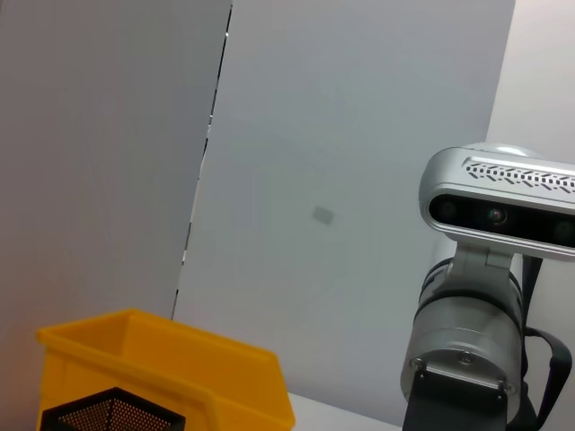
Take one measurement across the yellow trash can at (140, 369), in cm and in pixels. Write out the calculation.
Physical size ≈ 22.0 cm
Edges: (44, 368), (280, 371)
Size in pixels = √((280 - 44)² + (371 - 368)²) = 236 px
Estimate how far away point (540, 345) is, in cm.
237.6
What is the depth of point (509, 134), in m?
2.258
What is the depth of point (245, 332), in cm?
83.0
